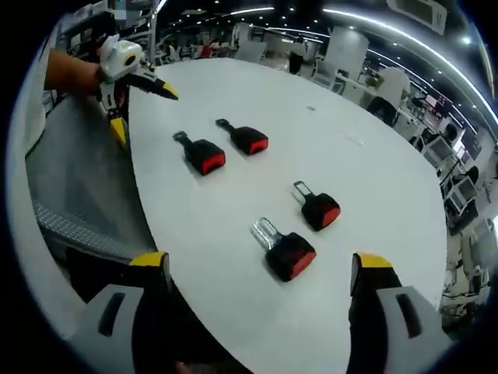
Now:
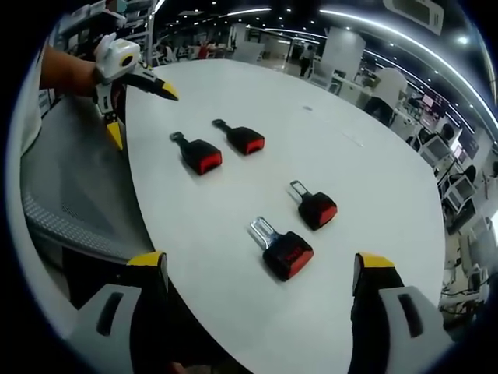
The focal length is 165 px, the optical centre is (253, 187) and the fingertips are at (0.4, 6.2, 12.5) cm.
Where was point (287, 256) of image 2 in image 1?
[290, 257]
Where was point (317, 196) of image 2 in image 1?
[320, 197]
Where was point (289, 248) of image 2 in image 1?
[292, 249]
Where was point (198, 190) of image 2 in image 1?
[201, 190]
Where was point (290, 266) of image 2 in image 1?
[293, 267]
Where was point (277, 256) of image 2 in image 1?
[280, 258]
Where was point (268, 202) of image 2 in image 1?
[271, 203]
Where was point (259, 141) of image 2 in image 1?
[263, 141]
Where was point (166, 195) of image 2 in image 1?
[169, 196]
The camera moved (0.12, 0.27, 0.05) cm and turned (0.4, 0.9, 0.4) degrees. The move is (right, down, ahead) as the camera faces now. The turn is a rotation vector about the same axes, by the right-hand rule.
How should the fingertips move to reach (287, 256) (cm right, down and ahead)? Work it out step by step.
Match in image 1: (290, 257)
Lens distortion: small
With the camera's turn undone = (290, 257) rotated by (-0.4, -0.9, -0.4) degrees = (288, 258)
Parallax in y = 258 - 256 = 2 px, too small to triangulate
Estimated depth ≈ 17.9 cm
Right of the camera ≈ 4.0 cm
Down from the camera ≈ 8.1 cm
From the fingertips = (right, down, depth) - fingertips = (4.0, 8.1, 17.9) - (0.4, 6.2, 12.5) = (3.6, 1.9, 5.4) cm
Between the fingers? no
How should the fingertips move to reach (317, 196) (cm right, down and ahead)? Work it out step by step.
Match in image 1: (320, 197)
Lens distortion: small
With the camera's turn undone = (320, 197) rotated by (-0.4, -0.9, -0.4) degrees = (317, 198)
Parallax in y = 198 - 196 = 2 px, too small to triangulate
Estimated depth ≈ 24.6 cm
Right of the camera ≈ 10.1 cm
Down from the camera ≈ 1.5 cm
From the fingertips = (right, down, depth) - fingertips = (10.1, 1.5, 24.6) - (0.4, 6.2, 12.5) = (9.7, -4.7, 12.1) cm
Between the fingers? no
